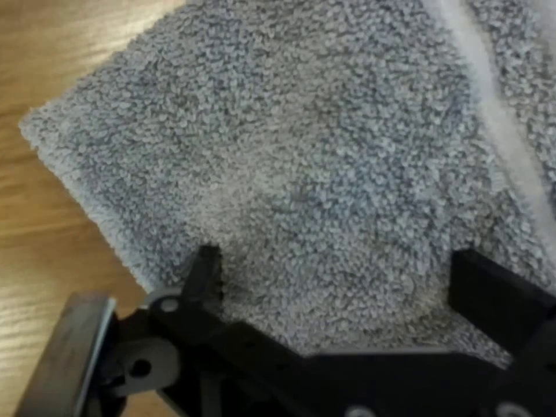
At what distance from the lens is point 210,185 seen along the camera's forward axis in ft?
0.511

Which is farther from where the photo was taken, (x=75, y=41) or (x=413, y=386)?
(x=75, y=41)

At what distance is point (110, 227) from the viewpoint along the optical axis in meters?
0.159

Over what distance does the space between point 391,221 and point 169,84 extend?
0.304 ft

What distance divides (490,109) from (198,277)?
11.2 centimetres

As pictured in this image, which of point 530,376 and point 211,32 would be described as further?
point 211,32

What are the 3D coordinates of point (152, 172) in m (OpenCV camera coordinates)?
(-0.047, -0.013, 0.156)

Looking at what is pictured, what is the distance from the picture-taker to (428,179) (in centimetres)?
14.9

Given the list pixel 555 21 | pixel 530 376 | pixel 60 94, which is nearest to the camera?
pixel 530 376

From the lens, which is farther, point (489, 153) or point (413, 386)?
point (489, 153)

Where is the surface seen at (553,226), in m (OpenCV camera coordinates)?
(0.094, 0.006, 0.148)

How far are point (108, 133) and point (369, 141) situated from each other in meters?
0.094

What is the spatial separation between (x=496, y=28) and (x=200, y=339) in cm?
13.6

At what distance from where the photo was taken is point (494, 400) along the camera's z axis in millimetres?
75

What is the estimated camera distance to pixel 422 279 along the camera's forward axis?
0.154 metres

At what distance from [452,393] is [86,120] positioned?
0.143 m

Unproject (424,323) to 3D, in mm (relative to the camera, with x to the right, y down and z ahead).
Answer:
(54, 43, 159)

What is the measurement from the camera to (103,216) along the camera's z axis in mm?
159

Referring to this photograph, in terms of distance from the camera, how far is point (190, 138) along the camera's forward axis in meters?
0.153

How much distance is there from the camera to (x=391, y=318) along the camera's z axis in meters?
0.159

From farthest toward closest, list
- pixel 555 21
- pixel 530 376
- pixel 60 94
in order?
1. pixel 60 94
2. pixel 555 21
3. pixel 530 376

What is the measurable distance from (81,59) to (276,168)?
0.288 ft

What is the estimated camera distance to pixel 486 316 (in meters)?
0.136
